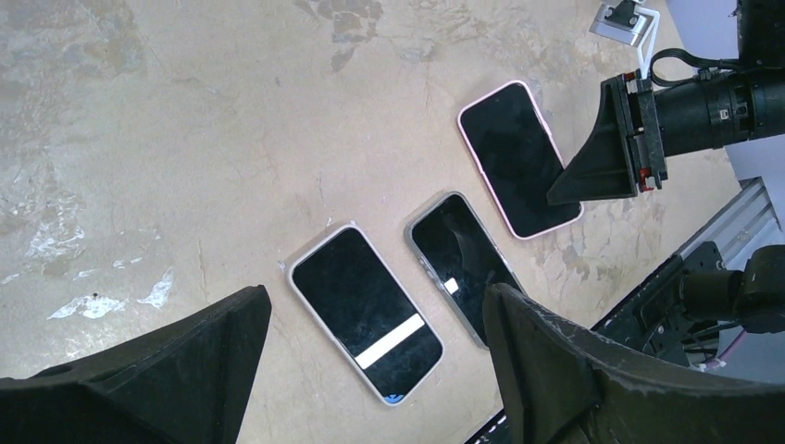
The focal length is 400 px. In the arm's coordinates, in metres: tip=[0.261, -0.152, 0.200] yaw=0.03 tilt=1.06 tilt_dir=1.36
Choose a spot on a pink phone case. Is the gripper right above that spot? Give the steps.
Pink phone case: at (514, 158)
Going straight down, the gripper lands at: (291, 295)
Error right in the picture ≈ 0.226 m
Error up in the picture ≈ 0.147 m
Picture right, in the arm's axes = (cos(yaw), sin(yaw)) = (cos(0.03), sin(0.03)) = (1.000, 0.030)
Picture up, in the arm's axes = (-sin(yaw), cos(yaw)) = (-0.030, 1.000)
Move = error right · picture right + error up · picture up = 0.226 · (1.000, 0.030) + 0.147 · (-0.030, 1.000) = (0.222, 0.154) m
New position = tip + move = (0.261, -0.152) + (0.222, 0.154) = (0.483, 0.002) m
Distance to move = √(0.222² + 0.154²) = 0.270 m
Lined up (within 0.02 m)? 0.270 ≥ 0.02, so no
